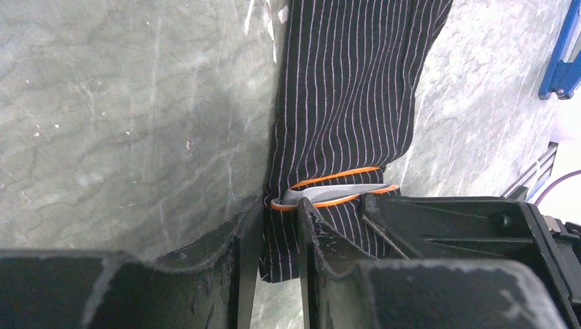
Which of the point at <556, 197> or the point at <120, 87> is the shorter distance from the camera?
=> point at <120, 87>
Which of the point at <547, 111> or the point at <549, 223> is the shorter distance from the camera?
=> point at <549, 223>
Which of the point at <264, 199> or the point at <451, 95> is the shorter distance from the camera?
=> point at <264, 199>
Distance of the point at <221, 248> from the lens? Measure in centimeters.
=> 8.1
